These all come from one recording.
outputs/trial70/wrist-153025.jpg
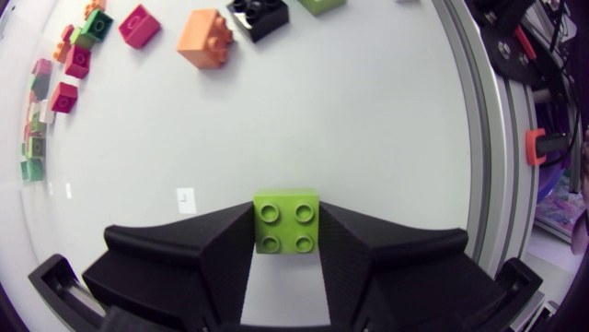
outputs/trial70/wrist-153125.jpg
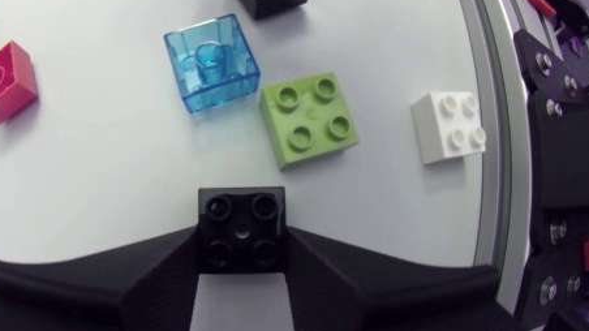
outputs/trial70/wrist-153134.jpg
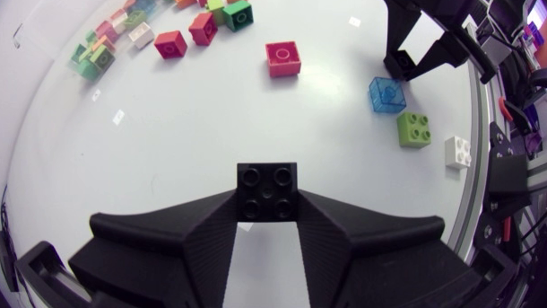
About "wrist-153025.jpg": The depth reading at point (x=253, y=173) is 12.9 centimetres.
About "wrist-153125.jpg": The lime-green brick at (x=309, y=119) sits 11.4 centimetres from the camera.
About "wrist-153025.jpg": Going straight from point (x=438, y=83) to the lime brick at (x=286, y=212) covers 14.3 centimetres.
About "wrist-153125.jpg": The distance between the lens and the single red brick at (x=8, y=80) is 9.0 centimetres.
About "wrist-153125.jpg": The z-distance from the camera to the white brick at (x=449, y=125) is 12.7 centimetres.
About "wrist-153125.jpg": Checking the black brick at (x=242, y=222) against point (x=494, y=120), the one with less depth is the black brick at (x=242, y=222).
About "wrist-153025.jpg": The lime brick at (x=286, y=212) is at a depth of 9.5 centimetres.
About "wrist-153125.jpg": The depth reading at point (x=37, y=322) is 3.0 centimetres.
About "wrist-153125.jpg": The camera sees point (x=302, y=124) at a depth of 11.0 centimetres.
